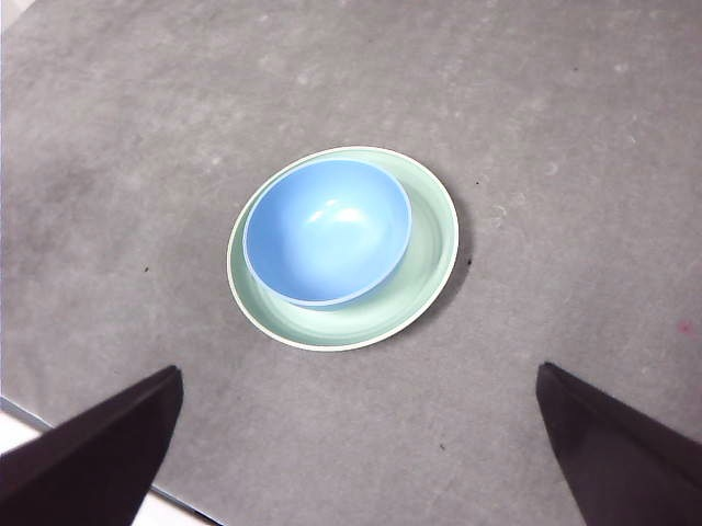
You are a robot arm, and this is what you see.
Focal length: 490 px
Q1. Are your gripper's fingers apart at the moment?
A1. Yes, they're wide apart.

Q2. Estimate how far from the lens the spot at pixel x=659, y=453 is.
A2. 8.0 cm.

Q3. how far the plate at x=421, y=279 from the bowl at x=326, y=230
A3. 10.2 cm.

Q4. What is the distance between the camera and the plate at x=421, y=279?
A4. 41.5 cm.

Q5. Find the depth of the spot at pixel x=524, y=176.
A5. 44.4 cm.

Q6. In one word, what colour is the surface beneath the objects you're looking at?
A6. Grey

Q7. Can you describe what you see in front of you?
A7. A blue bowl sits inside a wider, shallow pale green dish on a grey, slightly marked surface. The bowl is empty and rests off-centre in the dish. Two dark gripper fingers show at the lower left and right edges of the view.

